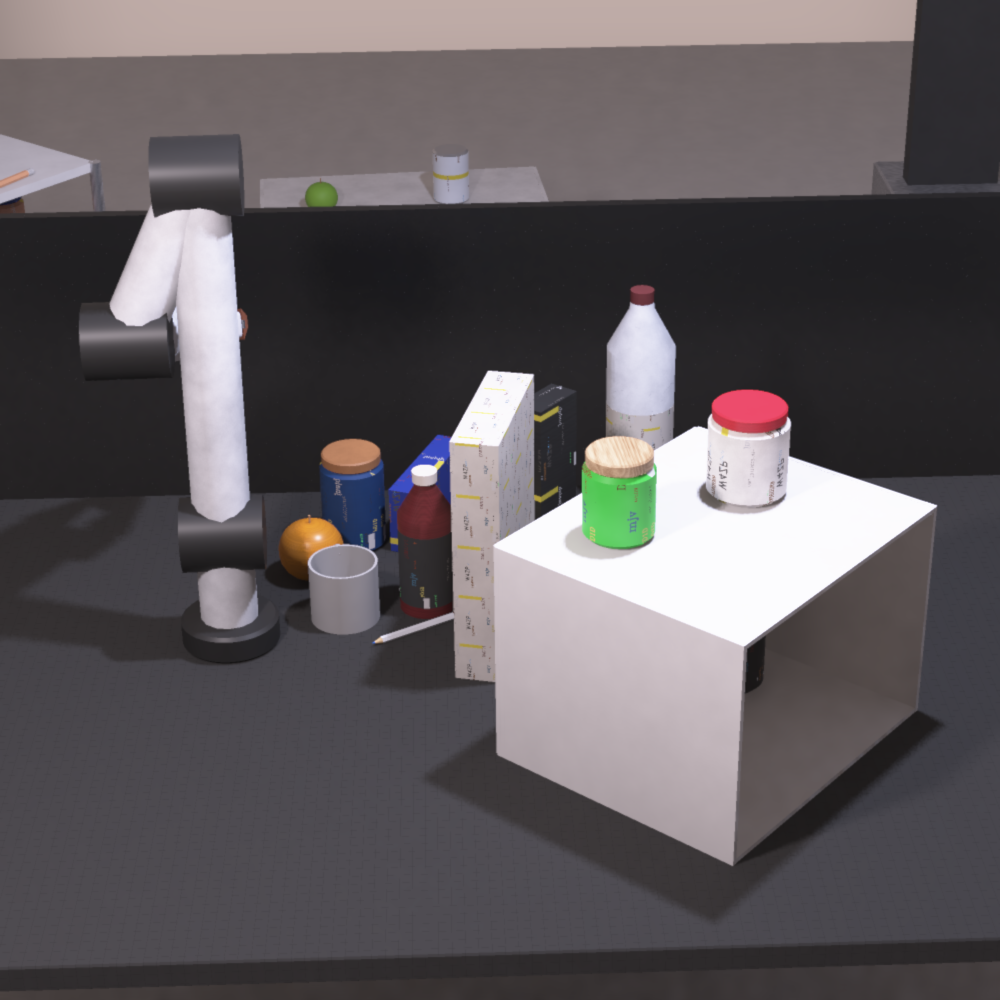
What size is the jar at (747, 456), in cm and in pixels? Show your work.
Physical span ≈ 12.7 cm
Edges: (745, 507), (751, 390)
Span in the image = √((751 − 745)² + (507 − 390)²) = 117 px
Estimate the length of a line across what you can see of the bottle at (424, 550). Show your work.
Physical span ≈ 19.3 cm
Edges: (422, 465), (426, 618)
Span in the image = √((426 − 422)² + (618 − 465)²) = 153 px
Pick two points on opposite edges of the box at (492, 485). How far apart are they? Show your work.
Physical span ≈ 36.0 cm
Edges: (492, 371), (492, 681)
Span in the image = 681 − 371 = 310 px
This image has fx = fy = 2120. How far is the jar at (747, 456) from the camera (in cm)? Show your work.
Distance from the camera = focal length × physical span / span in the image = 2120 × 12.7 / 117 = 230.1 cm
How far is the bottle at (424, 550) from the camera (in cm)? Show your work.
Distance from the camera = focal length × physical span / span in the image = 2120 × 19.3 / 153 = 267.4 cm
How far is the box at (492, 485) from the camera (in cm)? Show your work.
Distance from the camera = focal length × physical span / span in the image = 2120 × 36.0 / 310 = 246.2 cm
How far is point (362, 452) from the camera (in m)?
2.687
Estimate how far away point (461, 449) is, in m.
2.318
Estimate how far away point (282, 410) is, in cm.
317.6
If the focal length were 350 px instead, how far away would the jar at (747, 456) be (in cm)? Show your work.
Distance from the camera = focal length × physical span / span in the image = 350 × 12.7 / 117 = 38.0 cm
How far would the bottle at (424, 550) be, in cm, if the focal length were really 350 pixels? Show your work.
Distance from the camera = focal length × physical span / span in the image = 350 × 19.3 / 153 = 44.2 cm
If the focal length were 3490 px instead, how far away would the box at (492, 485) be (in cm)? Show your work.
Distance from the camera = focal length × physical span / span in the image = 3490 × 36.0 / 310 = 405.3 cm
